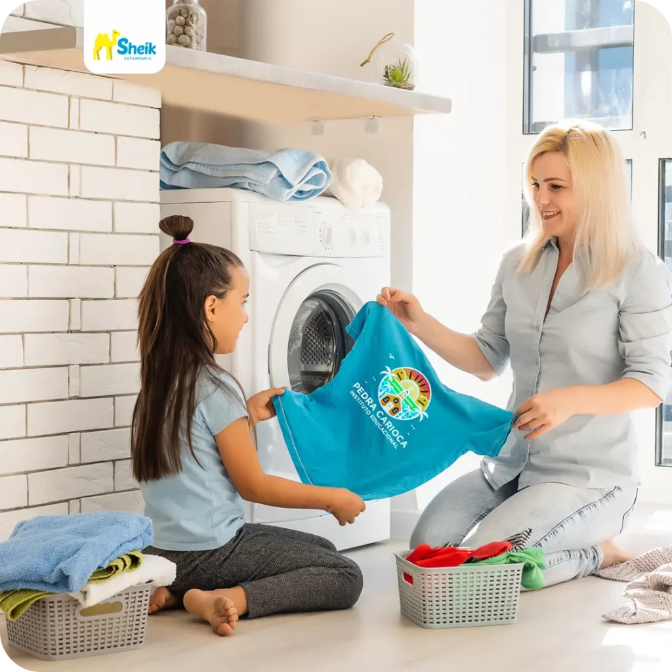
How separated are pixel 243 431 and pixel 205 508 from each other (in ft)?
0.61

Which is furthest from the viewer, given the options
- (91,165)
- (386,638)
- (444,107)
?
(444,107)

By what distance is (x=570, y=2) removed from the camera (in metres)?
3.62

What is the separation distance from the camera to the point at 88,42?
7.47ft

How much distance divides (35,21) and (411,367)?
1.20 meters

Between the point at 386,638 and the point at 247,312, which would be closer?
the point at 386,638

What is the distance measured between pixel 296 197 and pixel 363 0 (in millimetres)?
817

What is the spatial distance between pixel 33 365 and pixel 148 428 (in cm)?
37

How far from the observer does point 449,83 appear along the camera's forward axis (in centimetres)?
334

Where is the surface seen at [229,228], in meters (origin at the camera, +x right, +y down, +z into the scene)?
(-0.27, -0.27, 2.59)

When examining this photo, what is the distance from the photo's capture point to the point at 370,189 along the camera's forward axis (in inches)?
116

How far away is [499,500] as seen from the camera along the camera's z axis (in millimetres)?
2621

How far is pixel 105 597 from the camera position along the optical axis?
1892 mm

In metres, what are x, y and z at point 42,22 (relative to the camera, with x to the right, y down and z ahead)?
(-0.69, -0.74, 2.45)

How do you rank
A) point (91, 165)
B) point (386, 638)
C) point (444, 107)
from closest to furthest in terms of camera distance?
point (386, 638) < point (91, 165) < point (444, 107)

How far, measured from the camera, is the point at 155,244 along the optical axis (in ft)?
8.77

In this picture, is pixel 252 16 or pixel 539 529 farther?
pixel 252 16

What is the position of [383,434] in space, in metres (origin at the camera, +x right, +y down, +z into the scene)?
(0.11, 0.23, 2.47)

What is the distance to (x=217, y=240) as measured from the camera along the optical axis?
262 centimetres

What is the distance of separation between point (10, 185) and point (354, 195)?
38.2 inches

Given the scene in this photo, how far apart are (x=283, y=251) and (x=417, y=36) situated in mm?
910

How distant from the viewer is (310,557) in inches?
89.4

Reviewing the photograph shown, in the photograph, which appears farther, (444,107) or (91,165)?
(444,107)
